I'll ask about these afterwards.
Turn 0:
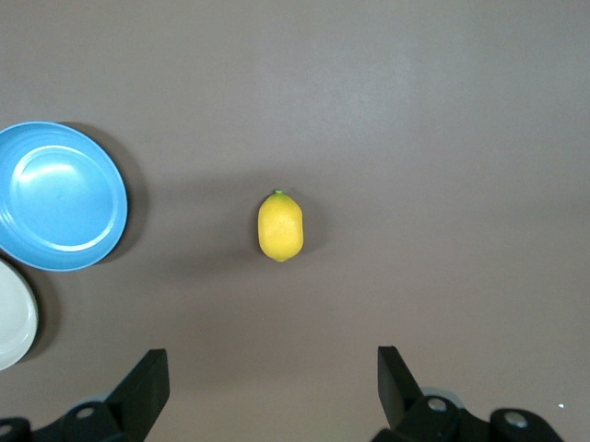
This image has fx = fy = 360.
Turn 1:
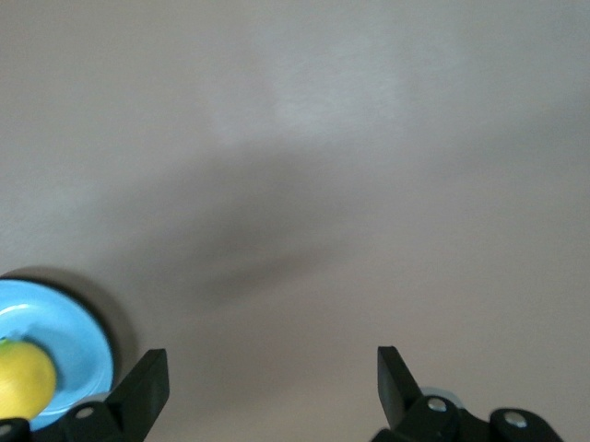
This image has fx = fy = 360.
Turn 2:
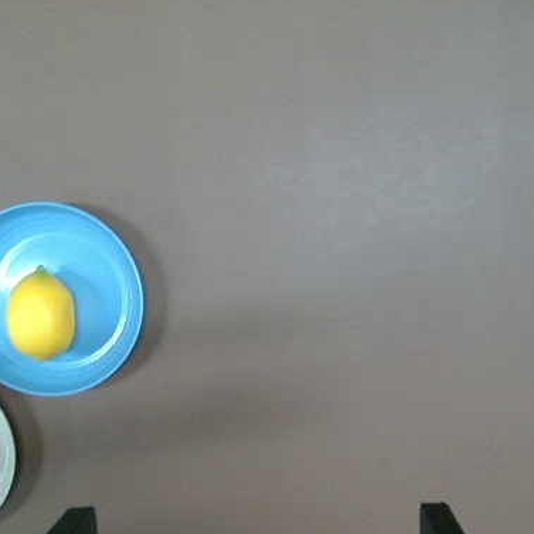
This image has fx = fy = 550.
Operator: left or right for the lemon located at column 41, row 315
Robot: Left, judging by the image.
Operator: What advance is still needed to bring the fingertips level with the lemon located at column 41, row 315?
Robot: 35.9 centimetres from the fingertips.
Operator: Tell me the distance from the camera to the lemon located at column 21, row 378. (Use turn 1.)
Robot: Roughly 36.0 centimetres from the viewpoint.
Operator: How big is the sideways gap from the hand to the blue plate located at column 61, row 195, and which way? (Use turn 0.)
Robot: About 30.4 centimetres to the left, I think.
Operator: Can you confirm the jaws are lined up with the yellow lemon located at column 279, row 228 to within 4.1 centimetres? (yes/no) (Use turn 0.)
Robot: Yes
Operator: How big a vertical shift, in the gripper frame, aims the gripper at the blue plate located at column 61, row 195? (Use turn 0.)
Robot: Should be 5.9 centimetres up.
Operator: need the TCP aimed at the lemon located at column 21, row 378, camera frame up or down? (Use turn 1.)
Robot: The answer is down.
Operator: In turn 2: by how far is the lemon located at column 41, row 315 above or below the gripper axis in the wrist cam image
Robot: 1.6 centimetres up in the tool frame.
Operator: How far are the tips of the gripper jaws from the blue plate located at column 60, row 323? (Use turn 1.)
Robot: It measures 35.2 centimetres.
